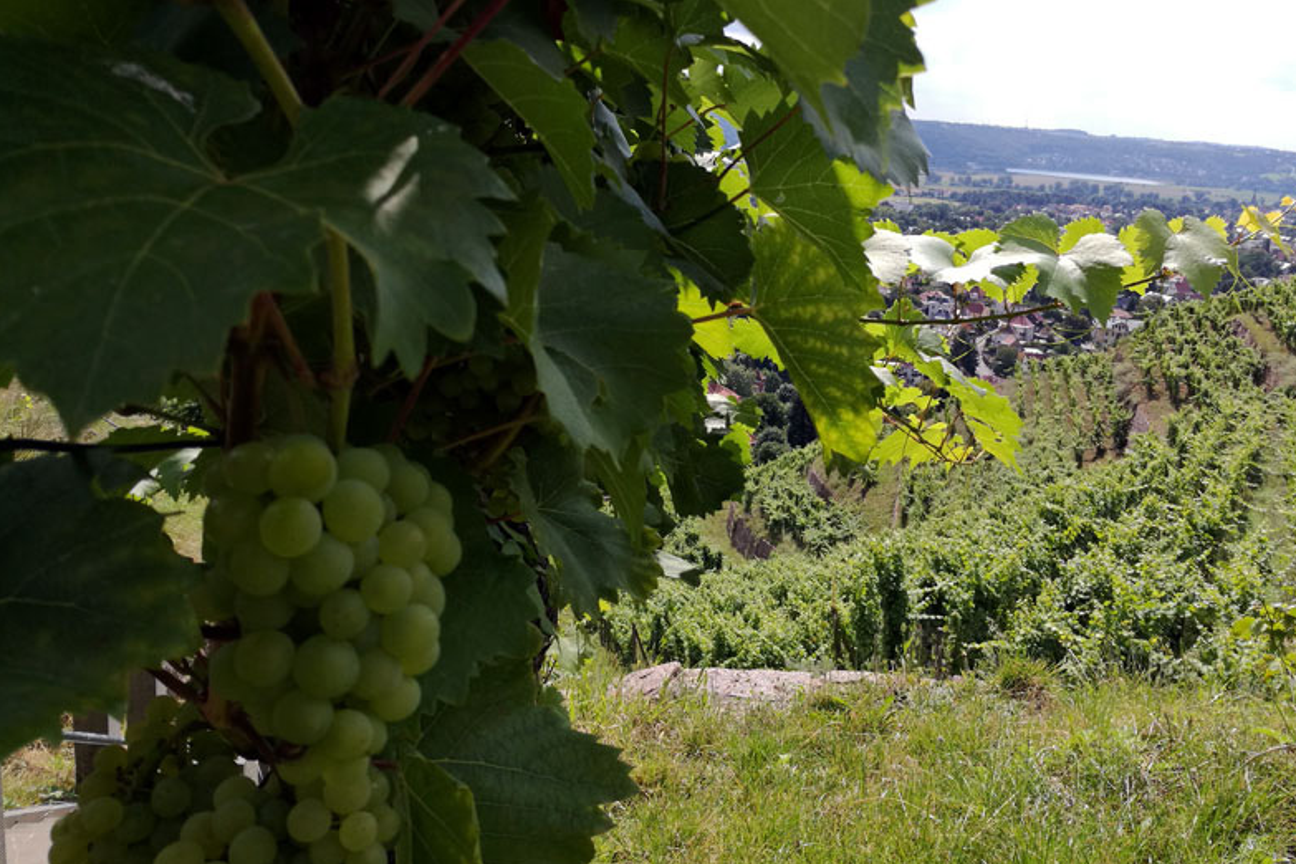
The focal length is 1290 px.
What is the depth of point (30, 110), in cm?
34.7
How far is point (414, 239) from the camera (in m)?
0.350
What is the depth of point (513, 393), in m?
0.554
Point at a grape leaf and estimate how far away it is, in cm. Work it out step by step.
Position in the image: (480, 600)
Edges: (462, 700), (469, 477)
Size in pixels = √((469 - 462)² + (700 - 477)²) = 223 px
Actual size ≈ 8.5 cm
Distance from the camera = focal length · actual size / size in pixels = 1290 · 8.5 / 223 = 49.2 cm
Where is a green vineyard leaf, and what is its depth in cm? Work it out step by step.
Position in the image: (818, 336)
Edges: (777, 225), (864, 457)
Size in pixels = √((864 - 777)² + (457 - 225)²) = 248 px
Actual size ≈ 14.2 cm
Distance from the camera = focal length · actual size / size in pixels = 1290 · 14.2 / 248 = 73.9 cm
